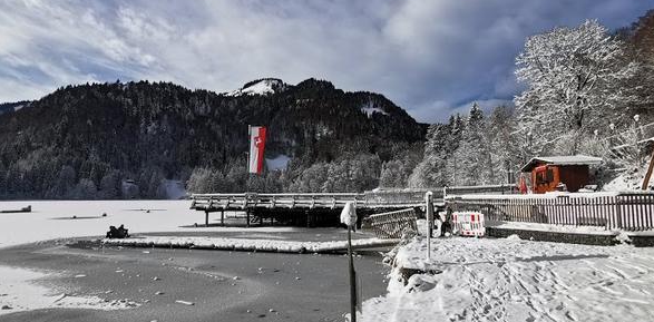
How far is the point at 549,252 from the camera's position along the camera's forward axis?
40.6ft

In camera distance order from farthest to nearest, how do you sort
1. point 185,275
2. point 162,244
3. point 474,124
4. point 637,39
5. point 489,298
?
point 474,124, point 637,39, point 162,244, point 185,275, point 489,298

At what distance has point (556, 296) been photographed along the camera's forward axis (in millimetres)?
8022

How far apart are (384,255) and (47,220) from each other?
40.4 metres

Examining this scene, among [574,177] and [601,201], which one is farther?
[574,177]

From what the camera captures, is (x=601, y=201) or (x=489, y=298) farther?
(x=601, y=201)

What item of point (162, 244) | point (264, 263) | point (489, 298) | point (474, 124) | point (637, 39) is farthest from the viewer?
point (474, 124)

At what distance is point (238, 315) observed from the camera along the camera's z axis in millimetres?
9066

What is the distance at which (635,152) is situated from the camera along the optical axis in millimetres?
27884

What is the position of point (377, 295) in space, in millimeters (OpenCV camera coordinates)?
(1230, 3350, 10567)

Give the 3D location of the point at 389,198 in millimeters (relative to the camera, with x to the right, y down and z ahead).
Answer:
(4941, 3039, 34104)

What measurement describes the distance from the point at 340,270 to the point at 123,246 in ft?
45.3

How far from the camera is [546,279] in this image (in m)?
9.29

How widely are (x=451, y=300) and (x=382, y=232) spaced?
48.5ft

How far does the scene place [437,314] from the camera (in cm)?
738

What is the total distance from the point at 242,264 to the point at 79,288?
5.90 metres

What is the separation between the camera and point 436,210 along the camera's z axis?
86.8ft

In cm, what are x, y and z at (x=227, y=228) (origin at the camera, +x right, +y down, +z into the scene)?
(-836, 571, 3519)

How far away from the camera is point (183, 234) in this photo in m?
30.1

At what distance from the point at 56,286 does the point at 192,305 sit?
5.19 m

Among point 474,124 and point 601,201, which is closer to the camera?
point 601,201

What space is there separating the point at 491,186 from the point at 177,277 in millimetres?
25412

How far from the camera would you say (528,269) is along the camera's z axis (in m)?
10.2
